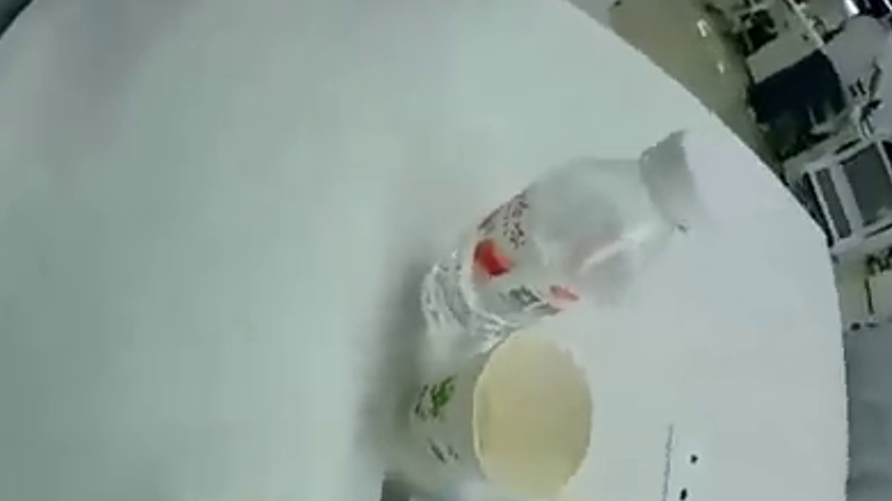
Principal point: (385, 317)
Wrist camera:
1. Compute the position of the paper cup relative to the camera in inches. Axis convention: x right, y down, z forward.
[1.4, 2.1, 7.4]
2. where is the bottle relative to the camera? answer as x, y, z in inches, using x right, y down, z forward.
[2.4, -0.9, 6.6]
